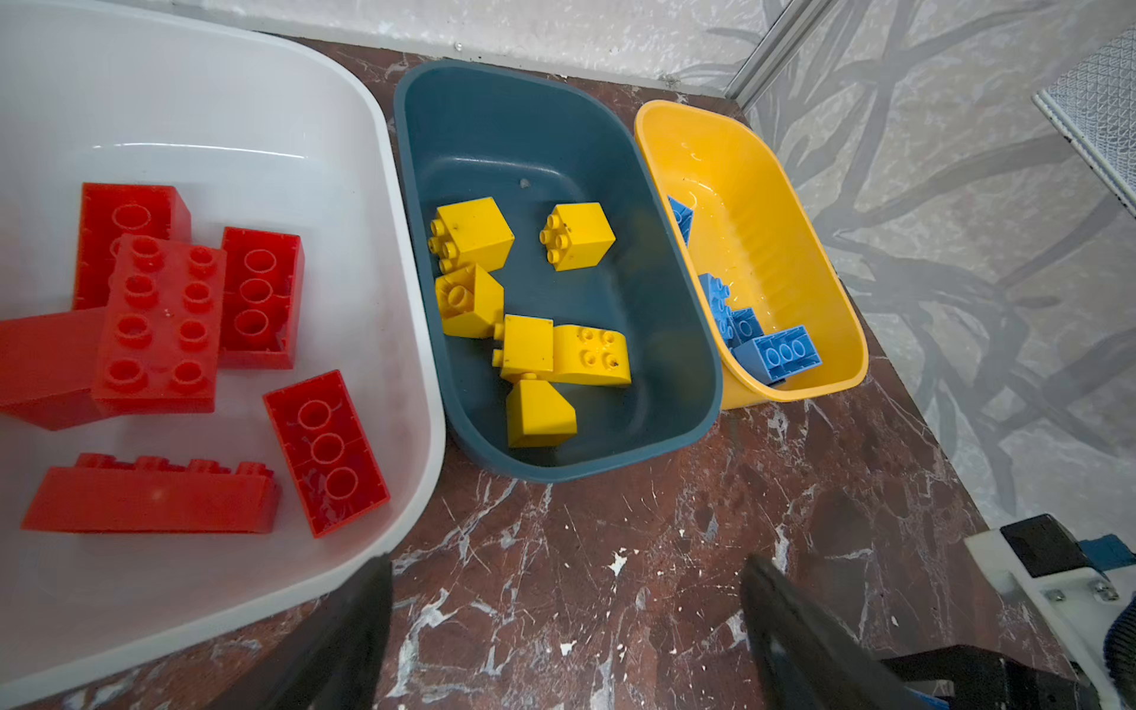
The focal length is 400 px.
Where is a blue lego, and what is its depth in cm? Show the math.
Pixel: (778, 356)
Edge pixels: (768, 335), (785, 377)
Span in pixels = √((785 - 768)² + (377 - 335)²) = 45 px
Real span ≈ 3.3 cm
Distance from the camera = focal length · real span / span in pixels = 400 · 3.3 / 45 = 29.3 cm
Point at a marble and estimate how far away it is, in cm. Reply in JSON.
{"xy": [565, 590], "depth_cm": 22.0}
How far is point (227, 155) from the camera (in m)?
0.227
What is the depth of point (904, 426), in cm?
40.7
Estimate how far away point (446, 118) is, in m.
0.266
